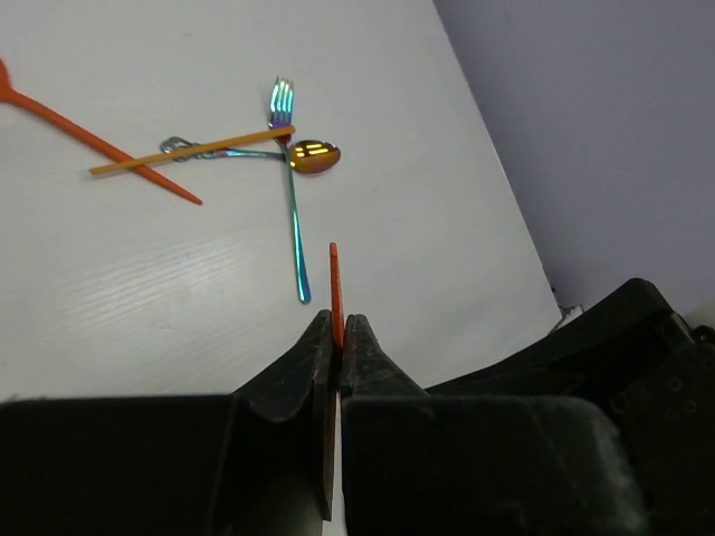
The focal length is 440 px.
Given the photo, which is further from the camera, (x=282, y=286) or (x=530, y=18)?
(x=530, y=18)

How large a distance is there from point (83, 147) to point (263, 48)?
0.210 m

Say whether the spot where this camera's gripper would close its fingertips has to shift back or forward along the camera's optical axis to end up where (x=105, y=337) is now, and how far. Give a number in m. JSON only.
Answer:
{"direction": "forward", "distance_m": 0.127}

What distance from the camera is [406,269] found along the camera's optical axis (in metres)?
0.481

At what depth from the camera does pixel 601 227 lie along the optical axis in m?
0.676

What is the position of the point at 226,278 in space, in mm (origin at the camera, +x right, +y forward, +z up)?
(-105, 341, -3)

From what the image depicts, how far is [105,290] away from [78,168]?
0.085 m

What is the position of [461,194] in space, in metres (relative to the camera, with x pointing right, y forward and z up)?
(0.138, 0.594, 0.108)

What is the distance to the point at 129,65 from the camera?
1.087 ft

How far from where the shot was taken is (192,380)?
306 mm

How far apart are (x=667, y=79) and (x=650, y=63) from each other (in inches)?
1.23

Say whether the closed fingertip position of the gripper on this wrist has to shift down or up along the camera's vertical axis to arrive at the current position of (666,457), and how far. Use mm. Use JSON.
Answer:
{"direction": "down", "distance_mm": 52}

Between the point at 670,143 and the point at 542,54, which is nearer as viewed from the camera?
the point at 670,143

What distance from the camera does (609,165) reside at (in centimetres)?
64.3

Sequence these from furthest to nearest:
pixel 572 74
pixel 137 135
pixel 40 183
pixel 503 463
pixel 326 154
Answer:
1. pixel 572 74
2. pixel 326 154
3. pixel 137 135
4. pixel 40 183
5. pixel 503 463

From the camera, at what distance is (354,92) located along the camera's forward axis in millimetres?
500

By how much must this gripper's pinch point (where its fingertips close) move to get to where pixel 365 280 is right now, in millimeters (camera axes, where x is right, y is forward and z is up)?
(11, 288, 10)

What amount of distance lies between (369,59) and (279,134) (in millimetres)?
204

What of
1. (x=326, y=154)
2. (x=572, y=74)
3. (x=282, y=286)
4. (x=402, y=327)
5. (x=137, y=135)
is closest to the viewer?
(x=137, y=135)

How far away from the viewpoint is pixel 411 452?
31mm

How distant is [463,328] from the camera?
0.522 meters

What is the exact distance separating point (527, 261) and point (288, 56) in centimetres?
44.9

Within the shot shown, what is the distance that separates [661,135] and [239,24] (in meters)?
0.558

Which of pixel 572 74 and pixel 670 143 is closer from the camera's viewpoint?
pixel 670 143

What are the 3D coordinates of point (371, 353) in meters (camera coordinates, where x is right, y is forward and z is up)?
(0.003, 0.105, -0.019)

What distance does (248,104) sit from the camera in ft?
1.303

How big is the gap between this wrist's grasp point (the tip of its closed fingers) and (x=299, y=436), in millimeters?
96
